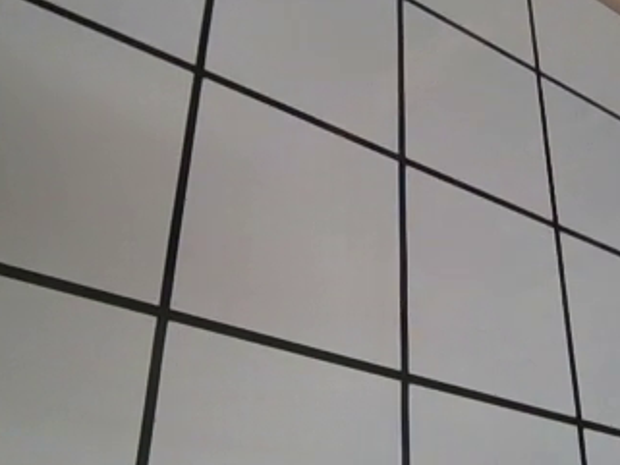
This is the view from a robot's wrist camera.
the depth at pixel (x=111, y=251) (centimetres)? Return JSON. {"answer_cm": 24.4}
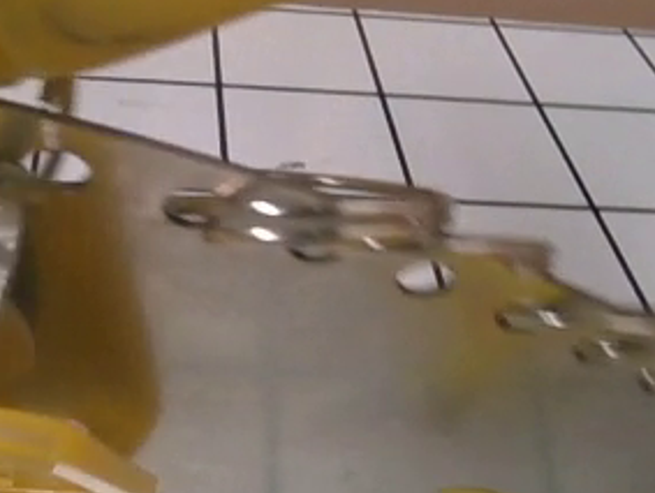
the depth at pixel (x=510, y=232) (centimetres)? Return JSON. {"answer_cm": 48.7}
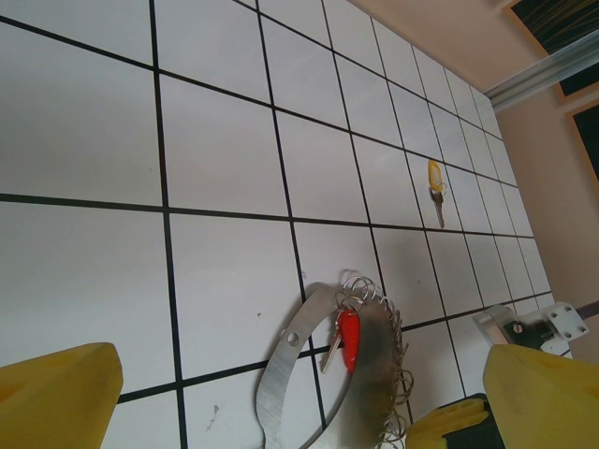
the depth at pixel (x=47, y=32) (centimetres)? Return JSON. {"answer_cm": 20.8}
